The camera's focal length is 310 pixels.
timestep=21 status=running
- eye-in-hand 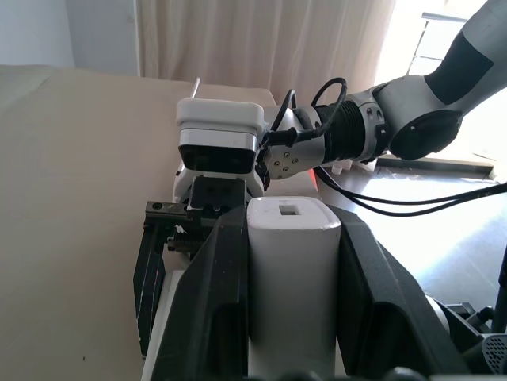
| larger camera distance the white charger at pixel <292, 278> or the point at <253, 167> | The point at <253, 167> |
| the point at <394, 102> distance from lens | 0.289 m |
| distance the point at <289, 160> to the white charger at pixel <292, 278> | 0.214 m |
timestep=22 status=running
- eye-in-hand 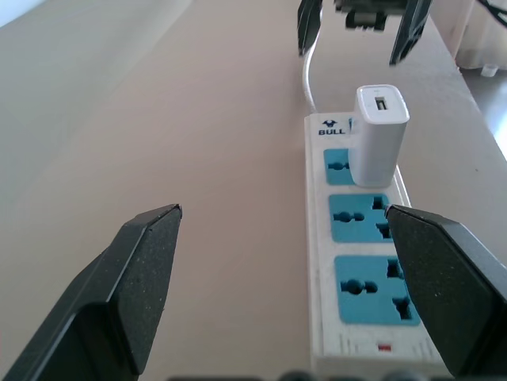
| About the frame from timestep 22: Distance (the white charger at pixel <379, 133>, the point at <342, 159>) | 0.043 m |
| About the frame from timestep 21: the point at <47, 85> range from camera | 0.553 m |
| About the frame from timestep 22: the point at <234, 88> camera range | 0.345 m |
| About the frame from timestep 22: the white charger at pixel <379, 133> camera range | 0.156 m |
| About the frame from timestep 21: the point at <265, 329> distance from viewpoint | 0.075 m |
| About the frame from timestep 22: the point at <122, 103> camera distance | 0.353 m |
